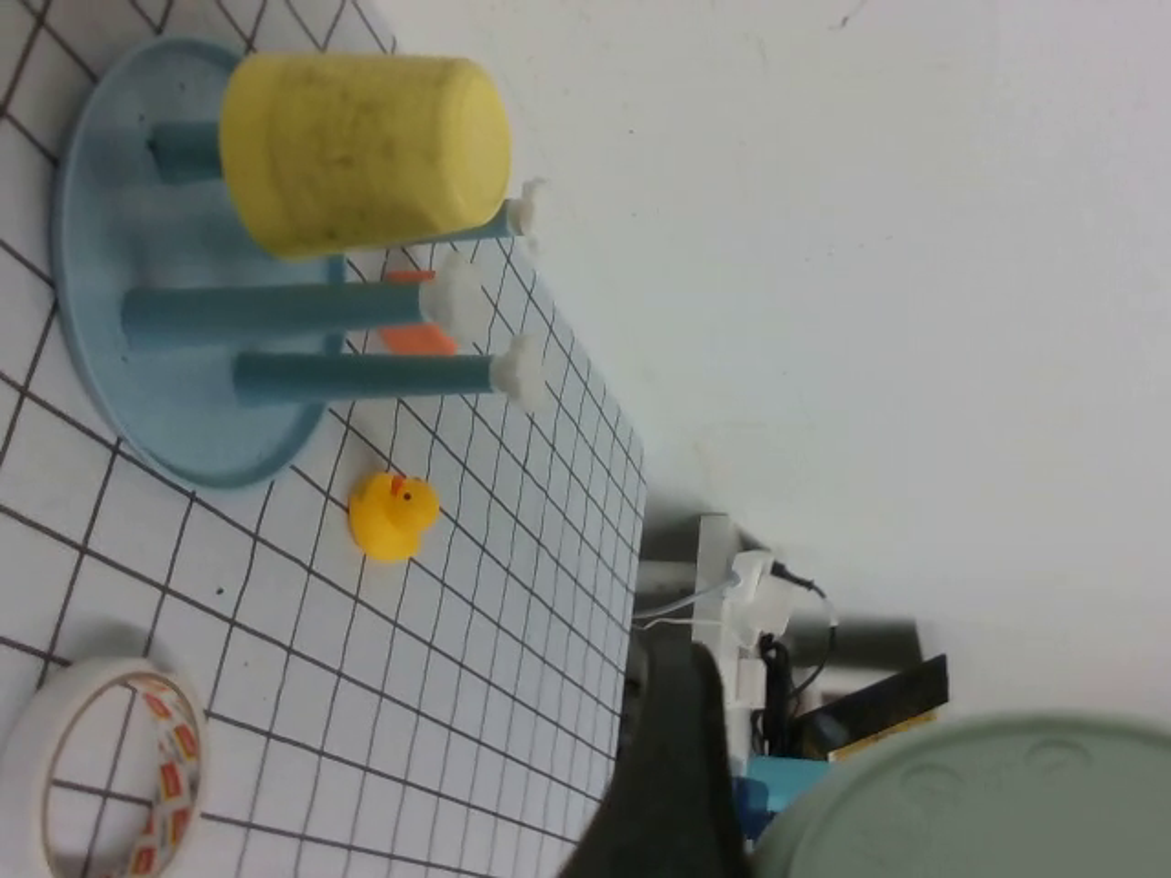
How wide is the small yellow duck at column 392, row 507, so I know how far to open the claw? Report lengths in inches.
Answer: 1.7 in
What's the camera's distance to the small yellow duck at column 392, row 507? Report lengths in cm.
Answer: 54.6 cm
